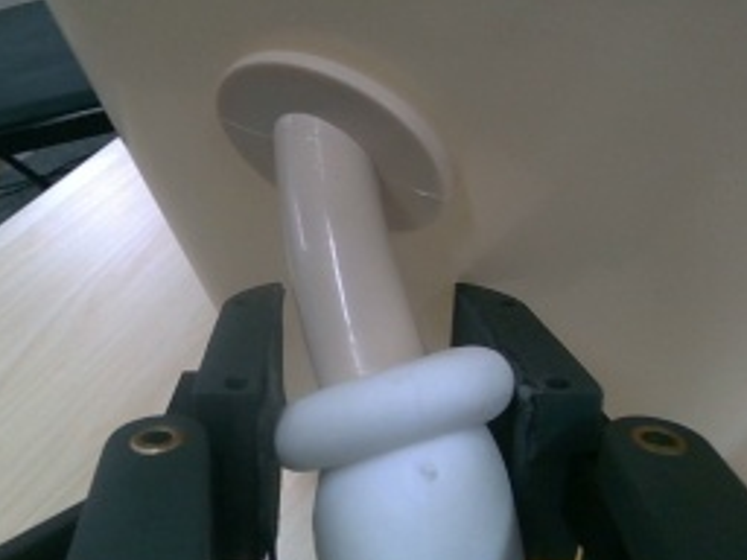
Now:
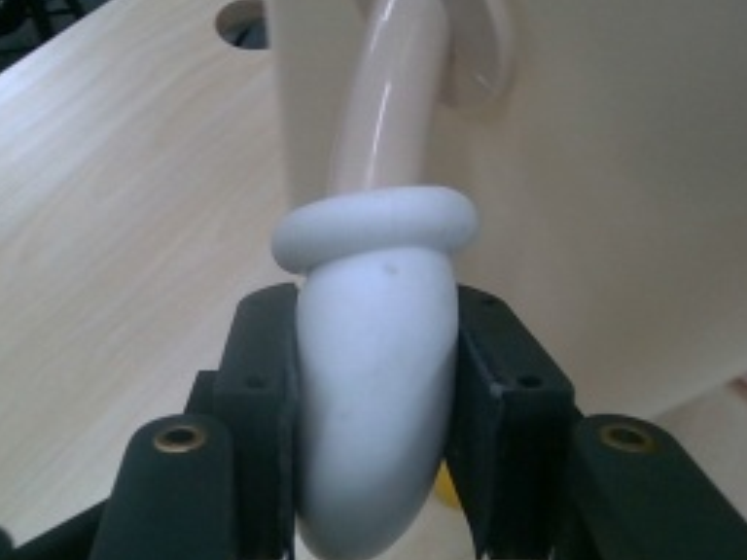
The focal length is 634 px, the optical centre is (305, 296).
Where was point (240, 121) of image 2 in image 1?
hidden
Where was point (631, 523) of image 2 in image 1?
on the gripper
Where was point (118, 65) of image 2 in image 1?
hidden
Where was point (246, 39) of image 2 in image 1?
hidden
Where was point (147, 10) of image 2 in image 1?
hidden
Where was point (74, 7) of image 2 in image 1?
hidden
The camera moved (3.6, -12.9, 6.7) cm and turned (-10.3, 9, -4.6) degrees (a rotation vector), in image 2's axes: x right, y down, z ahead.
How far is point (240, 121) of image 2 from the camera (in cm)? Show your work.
In image 1: hidden, so can't triangulate
Depth by eye: about 36.1 cm
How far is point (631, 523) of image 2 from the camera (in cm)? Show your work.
In image 1: it moves with the camera, so can't triangulate
Depth by eye: about 5.8 cm
